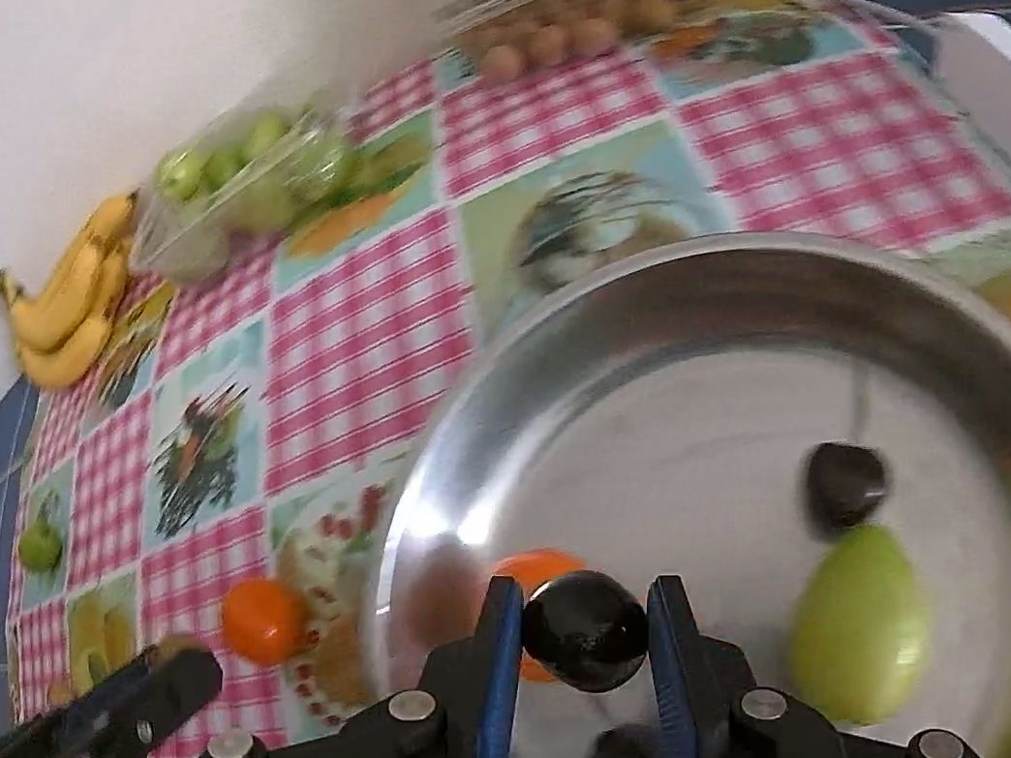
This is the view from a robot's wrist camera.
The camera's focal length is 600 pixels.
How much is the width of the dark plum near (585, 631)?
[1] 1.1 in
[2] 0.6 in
1
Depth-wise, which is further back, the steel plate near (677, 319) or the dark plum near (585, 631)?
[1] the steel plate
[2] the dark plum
1
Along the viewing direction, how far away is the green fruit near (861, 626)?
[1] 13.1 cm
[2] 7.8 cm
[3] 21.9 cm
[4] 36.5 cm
1
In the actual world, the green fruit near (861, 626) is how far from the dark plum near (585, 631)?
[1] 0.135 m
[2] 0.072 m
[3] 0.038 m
2
